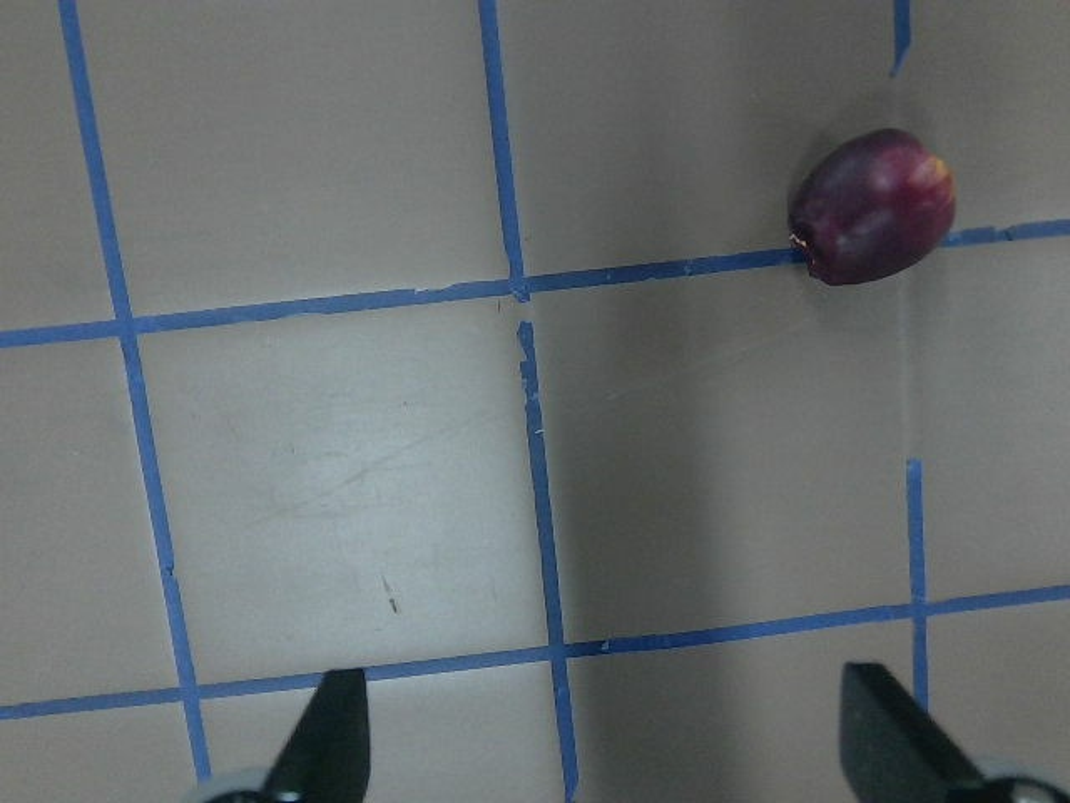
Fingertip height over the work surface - 32.6 cm
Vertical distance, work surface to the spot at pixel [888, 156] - 5.6 cm
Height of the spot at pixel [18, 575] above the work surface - 0.0 cm
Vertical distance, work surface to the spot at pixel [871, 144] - 4.6 cm
